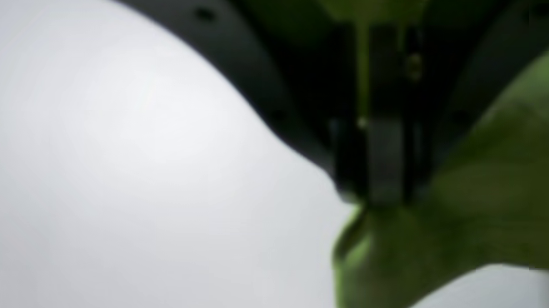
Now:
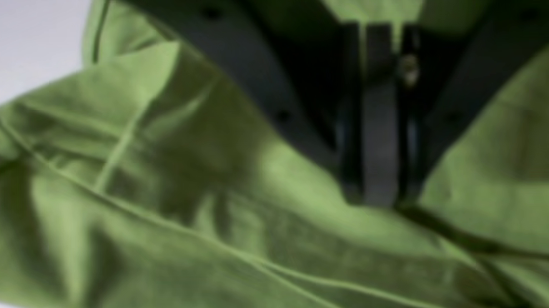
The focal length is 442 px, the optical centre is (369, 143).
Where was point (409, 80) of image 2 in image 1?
on the gripper
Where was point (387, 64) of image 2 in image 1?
on the gripper
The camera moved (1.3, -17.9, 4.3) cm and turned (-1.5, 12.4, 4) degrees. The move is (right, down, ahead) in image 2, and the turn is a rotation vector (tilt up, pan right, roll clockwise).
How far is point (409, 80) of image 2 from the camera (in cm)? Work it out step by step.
Same point in image 1: it moves with the camera, so can't triangulate
Estimated depth ≈ 9.5 cm
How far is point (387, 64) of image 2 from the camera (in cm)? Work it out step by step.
Same point in image 1: it moves with the camera, so can't triangulate
Estimated depth ≈ 9.6 cm
